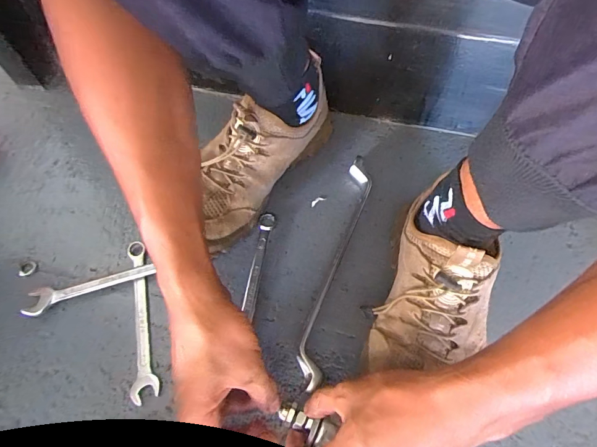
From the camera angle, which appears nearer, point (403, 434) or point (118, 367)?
point (403, 434)

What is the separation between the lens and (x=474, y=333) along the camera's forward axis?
0.341 meters

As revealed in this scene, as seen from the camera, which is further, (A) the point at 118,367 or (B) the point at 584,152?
(A) the point at 118,367

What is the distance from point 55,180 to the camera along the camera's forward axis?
0.483m

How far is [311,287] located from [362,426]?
0.183m

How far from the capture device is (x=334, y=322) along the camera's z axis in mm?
404

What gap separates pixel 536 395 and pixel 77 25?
1.205ft

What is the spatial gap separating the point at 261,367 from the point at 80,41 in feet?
0.889

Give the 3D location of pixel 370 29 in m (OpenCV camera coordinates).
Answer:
(0.086, -0.231, 0.432)

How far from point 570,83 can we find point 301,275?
32.9 cm

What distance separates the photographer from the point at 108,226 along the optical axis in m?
0.450

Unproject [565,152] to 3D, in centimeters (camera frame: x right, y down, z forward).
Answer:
(12.2, -3.2, 16.5)

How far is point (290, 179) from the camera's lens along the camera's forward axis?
48.4cm

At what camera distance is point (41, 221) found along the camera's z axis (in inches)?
17.80

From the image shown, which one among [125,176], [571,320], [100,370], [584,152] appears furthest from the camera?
[100,370]

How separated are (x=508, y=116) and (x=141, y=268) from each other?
385mm

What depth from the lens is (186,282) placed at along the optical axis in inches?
10.85

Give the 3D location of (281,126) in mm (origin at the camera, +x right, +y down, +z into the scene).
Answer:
(-18, -104, 392)

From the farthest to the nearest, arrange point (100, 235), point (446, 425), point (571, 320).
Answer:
1. point (100, 235)
2. point (446, 425)
3. point (571, 320)

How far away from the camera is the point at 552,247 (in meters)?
0.444

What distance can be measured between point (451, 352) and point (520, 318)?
154 millimetres

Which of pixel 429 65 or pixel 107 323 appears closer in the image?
pixel 107 323

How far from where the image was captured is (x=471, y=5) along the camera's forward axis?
1.254 feet
